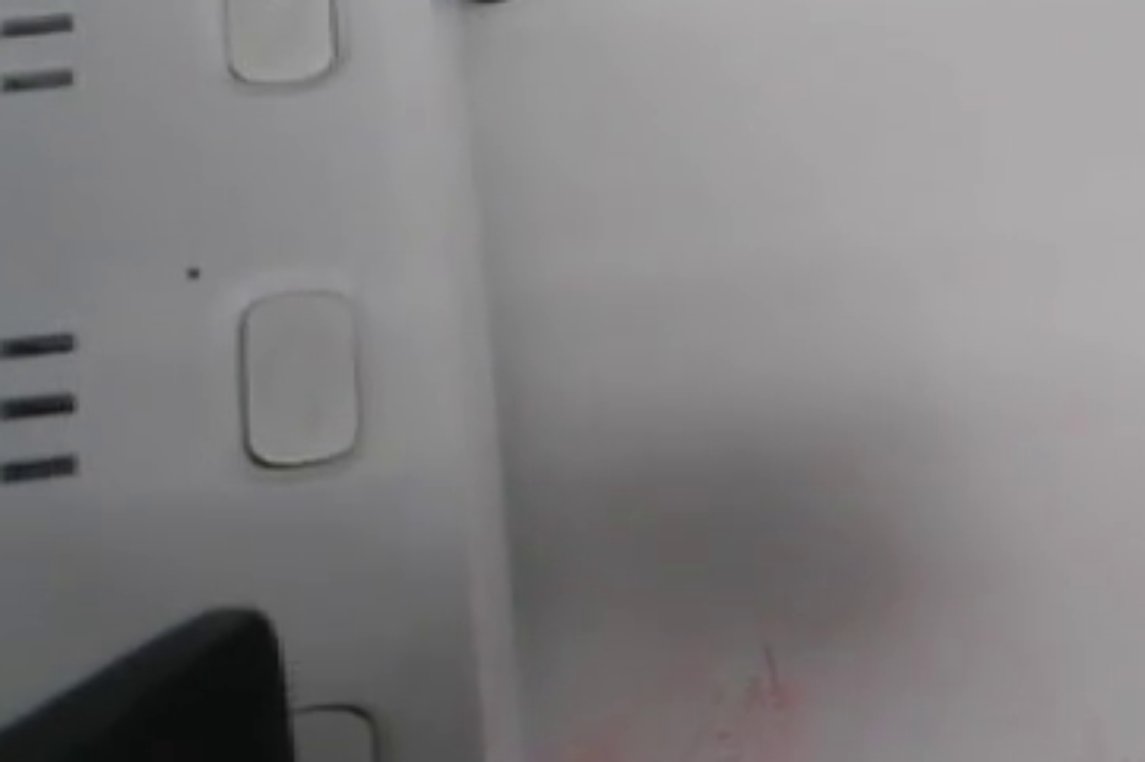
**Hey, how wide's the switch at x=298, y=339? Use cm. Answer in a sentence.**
I'd say 1.1 cm.

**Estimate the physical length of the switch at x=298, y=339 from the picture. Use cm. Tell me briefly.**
around 1.8 cm

